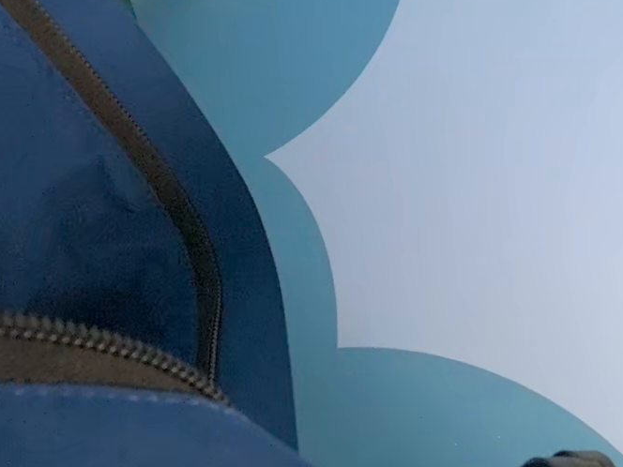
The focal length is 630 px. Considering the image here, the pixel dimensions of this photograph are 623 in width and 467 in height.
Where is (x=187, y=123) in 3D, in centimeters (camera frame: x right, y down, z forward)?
(-3.5, -2.7, 17.3)

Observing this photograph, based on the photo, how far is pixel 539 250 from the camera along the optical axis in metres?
0.634

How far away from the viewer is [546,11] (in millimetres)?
638

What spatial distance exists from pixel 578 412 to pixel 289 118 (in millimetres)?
402

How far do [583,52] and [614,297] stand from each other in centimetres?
21.5

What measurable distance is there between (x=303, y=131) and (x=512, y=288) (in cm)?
26.5

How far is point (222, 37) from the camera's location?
72.8 cm

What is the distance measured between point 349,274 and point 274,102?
0.196 m

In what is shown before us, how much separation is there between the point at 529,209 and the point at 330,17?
0.913 ft

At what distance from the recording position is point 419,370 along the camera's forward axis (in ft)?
2.166

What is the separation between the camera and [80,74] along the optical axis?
164 mm

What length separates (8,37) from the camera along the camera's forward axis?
0.162 m

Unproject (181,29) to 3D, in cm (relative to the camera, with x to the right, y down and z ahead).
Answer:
(-15.7, -21.8, 74.2)

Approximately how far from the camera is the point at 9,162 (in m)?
0.165

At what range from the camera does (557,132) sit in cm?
63.2

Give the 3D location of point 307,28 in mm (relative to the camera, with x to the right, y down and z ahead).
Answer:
(-10, -203, 701)

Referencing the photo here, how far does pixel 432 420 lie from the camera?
2.155ft
